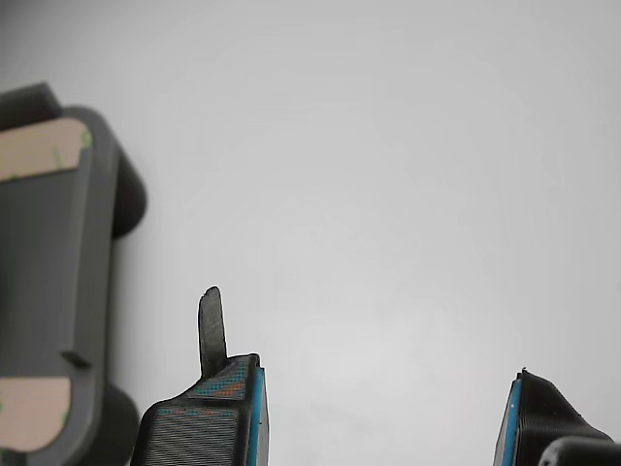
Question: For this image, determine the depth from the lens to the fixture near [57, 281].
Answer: 25.9cm

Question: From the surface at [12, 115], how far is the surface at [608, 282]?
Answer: 29.5cm

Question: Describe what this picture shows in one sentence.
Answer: A grey plastic tray-like object with beige patches sits partly in view at the left on a plain whitish surface, with two dark gripper fingers at the bottom edge.

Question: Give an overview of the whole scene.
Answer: Two black gripper fingers with blue inner edges reach in from the bottom of the view, held apart with nothing between them. At the left, cut off by the edge of the photo, is a grey tray-like part with rounded corners and beige patches. The rest of the view is a bare, pale surface.

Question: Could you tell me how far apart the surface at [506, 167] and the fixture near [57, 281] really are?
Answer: 21.2cm

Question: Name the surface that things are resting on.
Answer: A plain, whitish flat surface

